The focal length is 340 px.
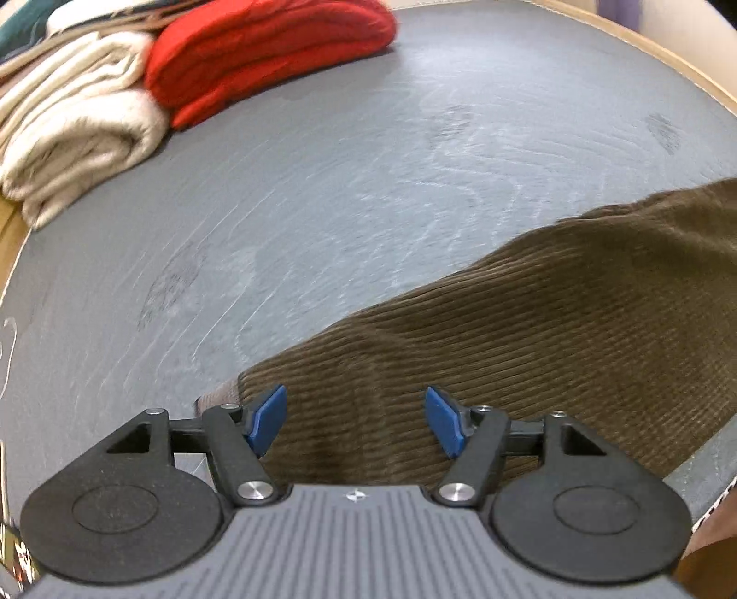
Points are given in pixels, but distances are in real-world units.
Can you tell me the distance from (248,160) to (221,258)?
211 millimetres

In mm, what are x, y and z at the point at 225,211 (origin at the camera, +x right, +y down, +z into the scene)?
(-187, -138, 443)

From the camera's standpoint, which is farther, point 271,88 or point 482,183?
point 271,88

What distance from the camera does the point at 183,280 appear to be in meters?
0.393

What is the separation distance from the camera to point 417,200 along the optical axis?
14.69 inches

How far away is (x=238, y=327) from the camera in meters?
0.337

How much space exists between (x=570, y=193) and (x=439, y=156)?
17.3 cm

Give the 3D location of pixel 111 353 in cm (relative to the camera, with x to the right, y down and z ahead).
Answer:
(-32.4, 5.6, 36.1)

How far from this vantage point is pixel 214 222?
1.430 feet

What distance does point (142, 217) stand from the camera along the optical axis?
0.503 m

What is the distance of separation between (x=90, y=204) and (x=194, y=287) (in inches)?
22.38

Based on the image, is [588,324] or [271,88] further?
[271,88]

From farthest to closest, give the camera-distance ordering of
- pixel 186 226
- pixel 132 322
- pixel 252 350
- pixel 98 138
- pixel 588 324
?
pixel 98 138 > pixel 186 226 > pixel 132 322 > pixel 252 350 > pixel 588 324

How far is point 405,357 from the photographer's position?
258mm

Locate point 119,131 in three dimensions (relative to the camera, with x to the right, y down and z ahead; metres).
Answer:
(-0.530, -0.396, 0.547)

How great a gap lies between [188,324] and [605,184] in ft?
1.744

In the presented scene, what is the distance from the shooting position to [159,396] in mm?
315

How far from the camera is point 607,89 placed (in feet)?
1.478

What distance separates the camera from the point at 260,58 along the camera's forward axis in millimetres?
584

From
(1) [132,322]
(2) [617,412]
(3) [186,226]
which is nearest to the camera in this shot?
(2) [617,412]

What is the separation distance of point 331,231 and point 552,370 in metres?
0.267

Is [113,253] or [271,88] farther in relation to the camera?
[271,88]

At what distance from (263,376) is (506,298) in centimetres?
20.3
